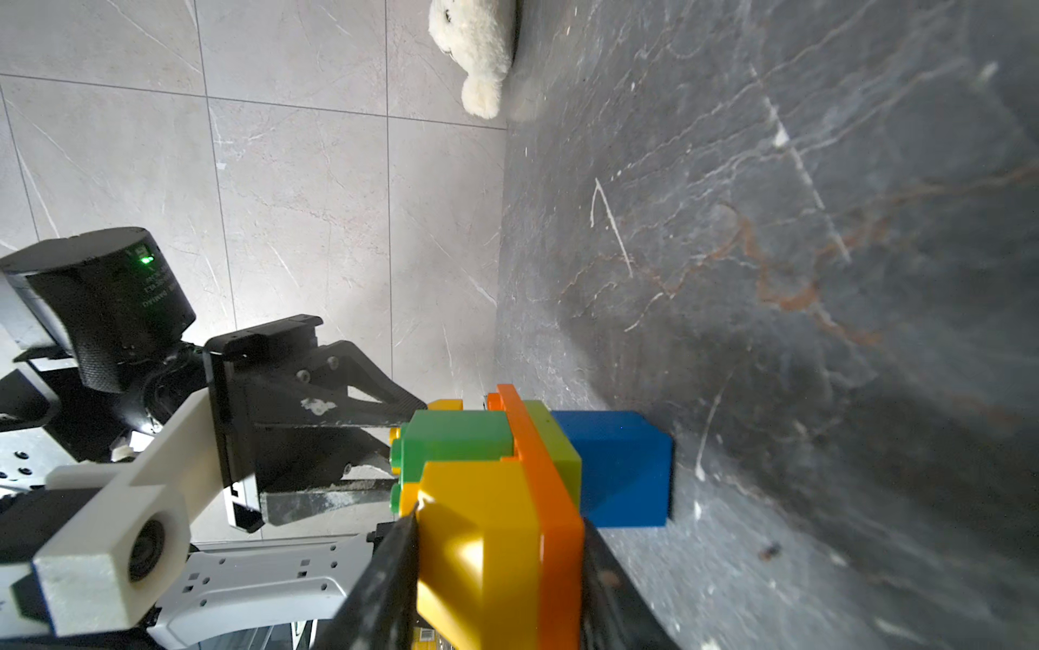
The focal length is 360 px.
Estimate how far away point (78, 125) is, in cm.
51.3
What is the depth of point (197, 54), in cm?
51.1
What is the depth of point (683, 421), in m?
0.13
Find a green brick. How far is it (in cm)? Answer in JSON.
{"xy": [449, 441], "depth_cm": 12.0}
